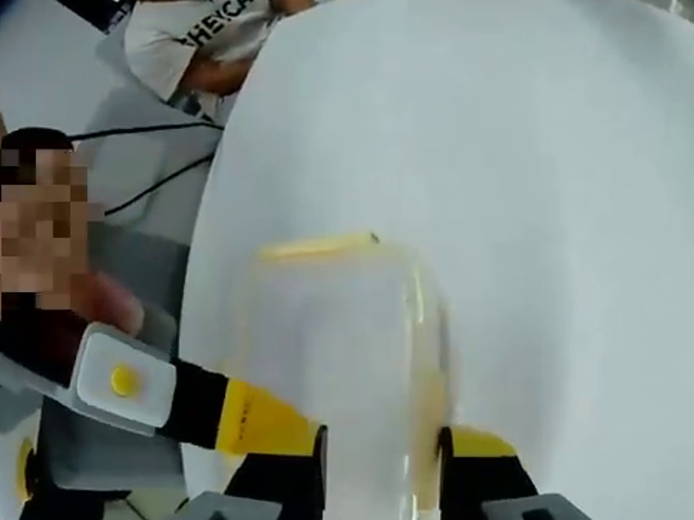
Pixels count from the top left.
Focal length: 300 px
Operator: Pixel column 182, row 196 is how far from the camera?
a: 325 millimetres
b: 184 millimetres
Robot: a
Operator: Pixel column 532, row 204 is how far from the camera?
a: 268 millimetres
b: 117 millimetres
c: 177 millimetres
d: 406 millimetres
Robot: c
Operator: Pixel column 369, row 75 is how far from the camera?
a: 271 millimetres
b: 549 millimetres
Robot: a
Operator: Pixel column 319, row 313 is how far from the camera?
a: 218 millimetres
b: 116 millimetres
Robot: a
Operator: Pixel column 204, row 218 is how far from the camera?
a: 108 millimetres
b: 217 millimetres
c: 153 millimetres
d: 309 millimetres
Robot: d
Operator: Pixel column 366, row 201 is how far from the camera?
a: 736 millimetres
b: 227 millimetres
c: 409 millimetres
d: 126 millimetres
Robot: b
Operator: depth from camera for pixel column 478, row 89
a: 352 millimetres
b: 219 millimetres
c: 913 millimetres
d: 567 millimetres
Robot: b
